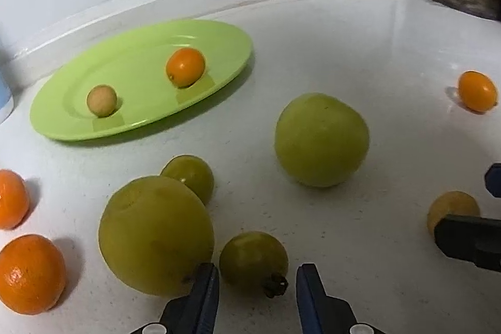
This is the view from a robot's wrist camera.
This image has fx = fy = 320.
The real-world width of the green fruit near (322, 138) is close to 4.7 centimetres.
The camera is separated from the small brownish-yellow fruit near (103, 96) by 22.3 centimetres.
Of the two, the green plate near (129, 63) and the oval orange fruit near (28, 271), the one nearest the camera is the oval orange fruit.
